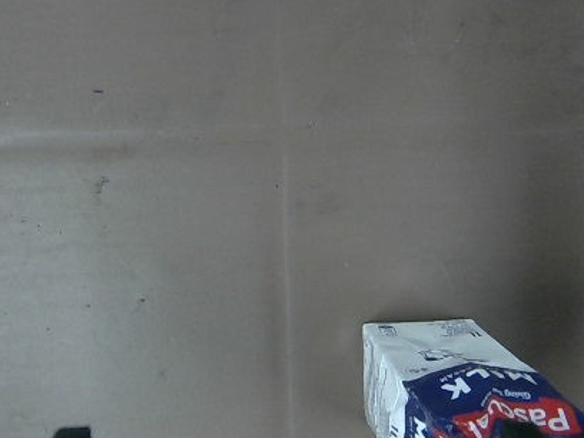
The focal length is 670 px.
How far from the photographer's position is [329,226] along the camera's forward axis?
1.451ft

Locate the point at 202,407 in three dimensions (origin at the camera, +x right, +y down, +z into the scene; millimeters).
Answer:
(-61, 127, 450)

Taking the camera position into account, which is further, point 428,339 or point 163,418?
point 163,418

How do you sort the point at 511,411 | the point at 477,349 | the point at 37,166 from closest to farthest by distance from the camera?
the point at 511,411 < the point at 477,349 < the point at 37,166

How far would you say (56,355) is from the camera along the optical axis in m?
0.439

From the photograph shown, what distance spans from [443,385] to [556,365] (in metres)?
0.172

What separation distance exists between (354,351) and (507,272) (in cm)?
11.4

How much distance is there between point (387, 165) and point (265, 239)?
0.307ft

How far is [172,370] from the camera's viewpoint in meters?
0.446

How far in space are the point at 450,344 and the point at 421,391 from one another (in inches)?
3.57

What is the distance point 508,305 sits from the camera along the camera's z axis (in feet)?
1.498

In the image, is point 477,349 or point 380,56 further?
point 380,56

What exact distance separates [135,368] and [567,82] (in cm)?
34.1

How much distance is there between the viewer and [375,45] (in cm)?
43.1

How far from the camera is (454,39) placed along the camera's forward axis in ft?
1.425

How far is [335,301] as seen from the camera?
44.8 cm

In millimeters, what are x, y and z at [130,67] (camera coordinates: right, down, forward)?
(-104, -98, 422)

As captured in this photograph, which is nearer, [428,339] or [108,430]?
[428,339]

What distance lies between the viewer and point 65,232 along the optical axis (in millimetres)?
431

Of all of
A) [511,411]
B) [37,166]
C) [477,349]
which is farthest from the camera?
[37,166]

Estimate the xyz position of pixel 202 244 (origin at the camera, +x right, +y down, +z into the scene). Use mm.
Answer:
(-59, 17, 438)

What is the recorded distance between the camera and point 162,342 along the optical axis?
443 millimetres

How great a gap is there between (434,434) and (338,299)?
150mm
